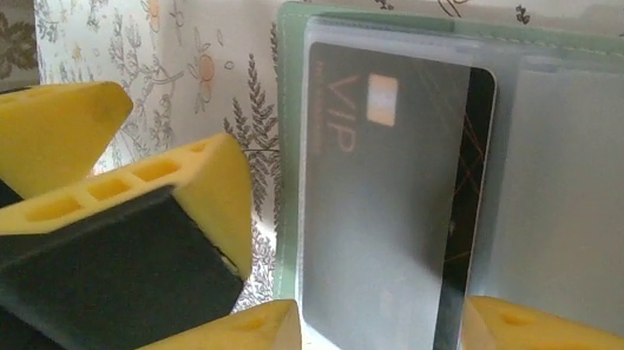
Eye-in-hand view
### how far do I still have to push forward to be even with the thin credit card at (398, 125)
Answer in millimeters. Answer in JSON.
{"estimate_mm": 27}

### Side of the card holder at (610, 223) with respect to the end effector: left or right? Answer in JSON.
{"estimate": "right"}

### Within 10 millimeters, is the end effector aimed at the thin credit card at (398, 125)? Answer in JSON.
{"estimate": false}

